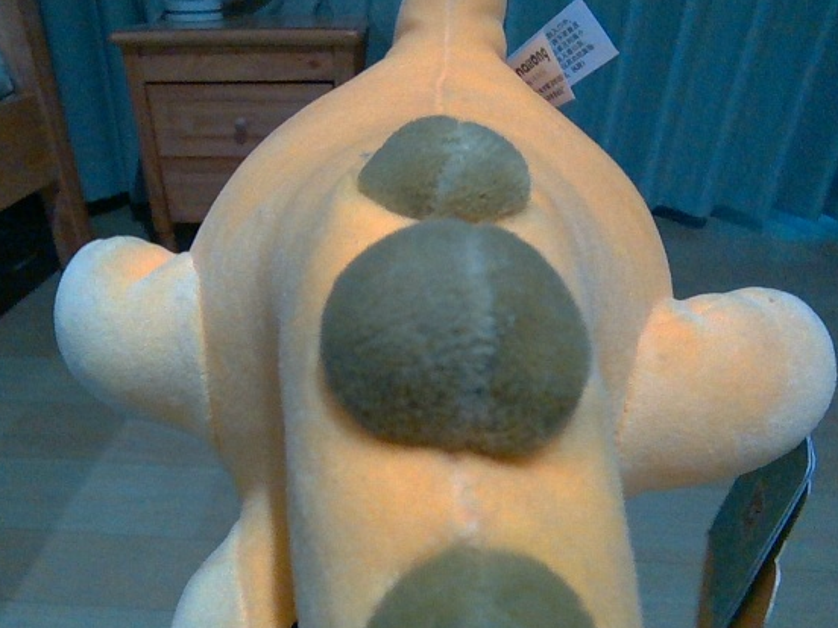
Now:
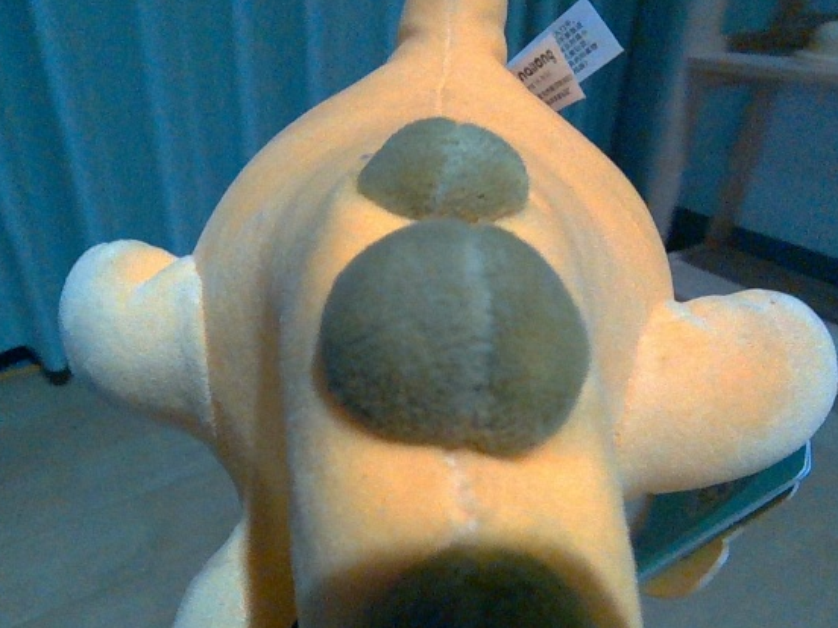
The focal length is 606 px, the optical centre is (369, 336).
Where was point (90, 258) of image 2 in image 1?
[86, 255]
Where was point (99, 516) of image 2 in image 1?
[99, 516]
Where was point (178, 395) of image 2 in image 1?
[175, 393]
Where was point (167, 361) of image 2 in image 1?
[159, 362]
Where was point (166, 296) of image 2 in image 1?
[158, 297]
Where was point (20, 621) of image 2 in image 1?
[19, 620]
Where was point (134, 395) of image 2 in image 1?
[126, 396]
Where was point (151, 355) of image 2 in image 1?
[143, 356]
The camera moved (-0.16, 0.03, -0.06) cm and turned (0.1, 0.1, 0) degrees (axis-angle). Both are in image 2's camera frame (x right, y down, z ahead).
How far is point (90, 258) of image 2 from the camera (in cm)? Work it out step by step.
Same point in image 1: (86, 255)
Lens distortion: small
With the camera's turn undone = (86, 255) rotated by (-0.1, -0.1, 0) degrees = (85, 256)
Disparity in x = 85 - 90 = -5 px, too small to triangulate
Depth ≈ 14.0 cm
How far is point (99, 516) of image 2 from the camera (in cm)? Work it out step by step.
Same point in image 1: (99, 516)
Lens distortion: small
With the camera's turn undone = (99, 516) rotated by (-0.1, -0.1, 0) degrees = (98, 517)
Disparity in x = 98 - 99 = -1 px, too small to triangulate
Depth ≈ 78.2 cm
